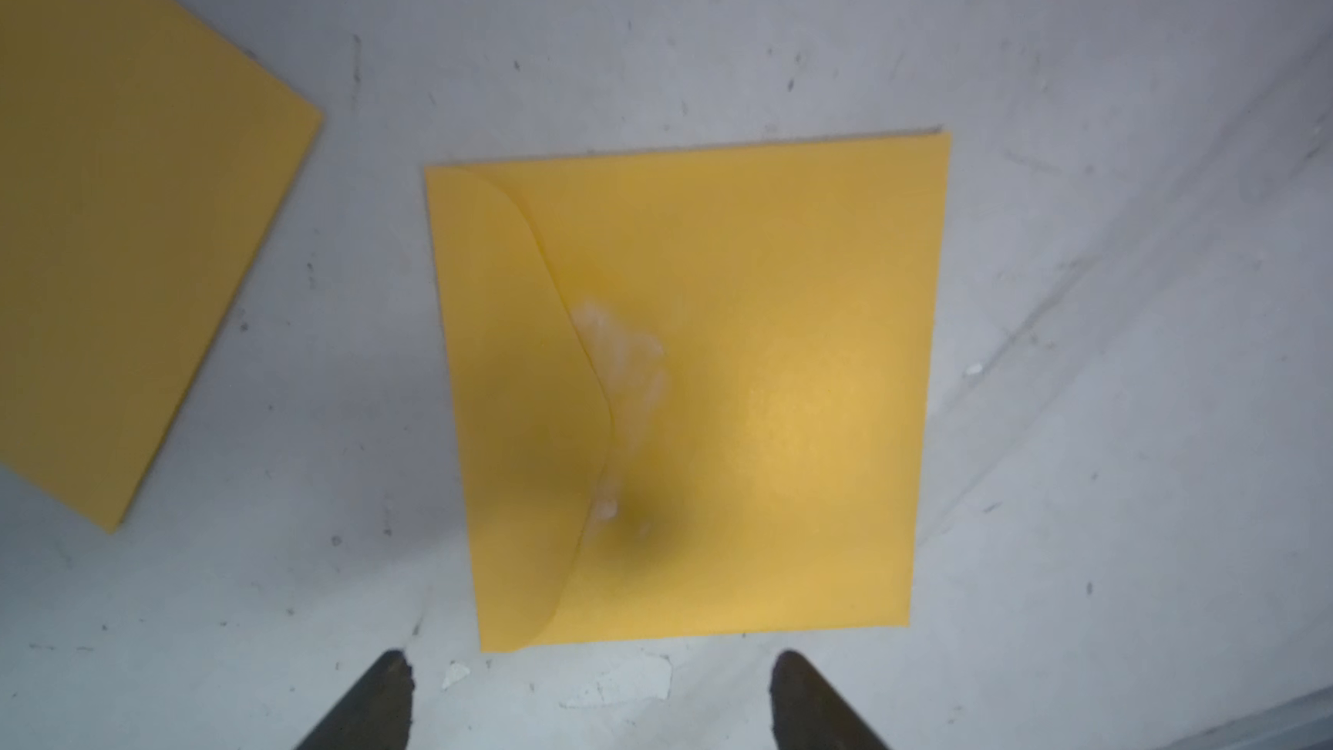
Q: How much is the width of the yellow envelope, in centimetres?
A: 11.0 cm
